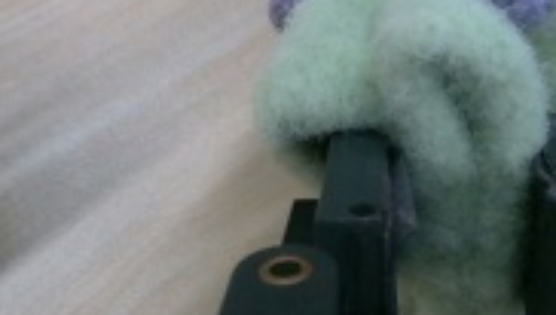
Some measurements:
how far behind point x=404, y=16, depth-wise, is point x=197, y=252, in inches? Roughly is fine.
3 in
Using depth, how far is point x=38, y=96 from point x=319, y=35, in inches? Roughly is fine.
3 in
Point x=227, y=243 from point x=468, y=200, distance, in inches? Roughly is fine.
3 in
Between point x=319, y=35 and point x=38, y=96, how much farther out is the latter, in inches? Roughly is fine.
3 in
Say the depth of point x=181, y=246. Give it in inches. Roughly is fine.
6 in
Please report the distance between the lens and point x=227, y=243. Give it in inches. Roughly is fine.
6 in
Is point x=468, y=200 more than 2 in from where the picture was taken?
yes
